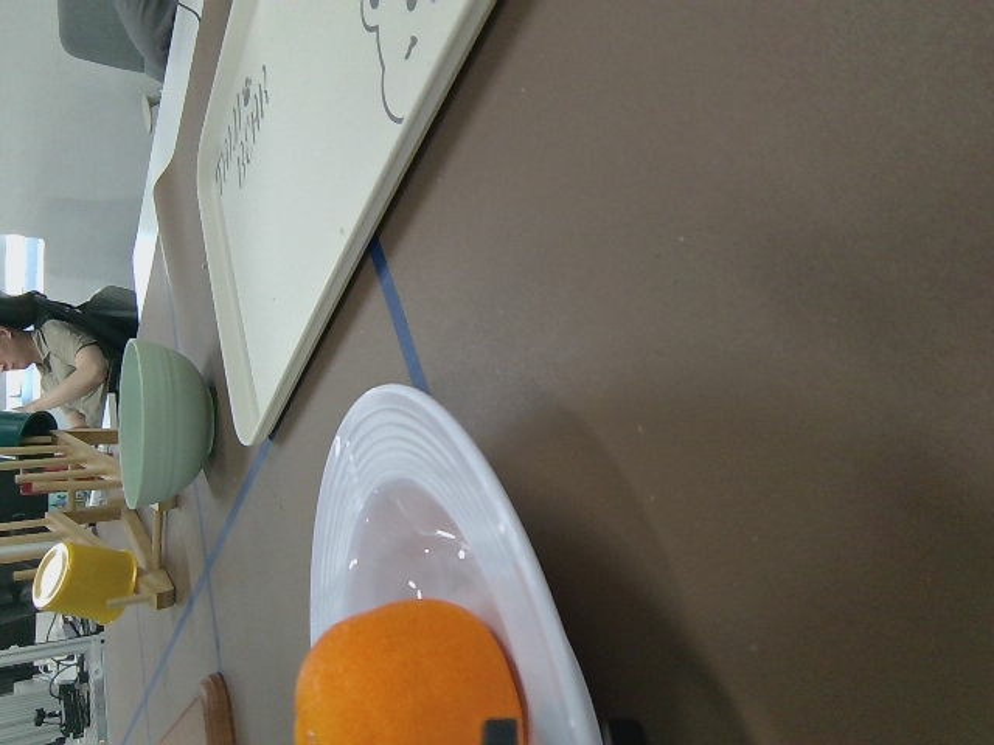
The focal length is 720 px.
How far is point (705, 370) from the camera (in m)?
0.17
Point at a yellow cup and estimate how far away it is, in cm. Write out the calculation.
Pixel: (78, 578)
Edge pixels: (36, 574), (132, 590)
Size in pixels = √((132 − 36)² + (590 − 574)²) = 97 px
Actual size ≈ 9.2 cm
Depth = focal length × actual size / size in pixels = 720 × 9.2 / 97 = 68.3 cm
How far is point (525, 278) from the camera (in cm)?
22.8
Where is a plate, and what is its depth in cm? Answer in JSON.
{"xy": [415, 520], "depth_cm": 23.8}
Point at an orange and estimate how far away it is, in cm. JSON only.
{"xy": [409, 671], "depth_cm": 18.2}
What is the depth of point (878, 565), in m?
0.14
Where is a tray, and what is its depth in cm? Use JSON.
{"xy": [330, 92], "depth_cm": 35.8}
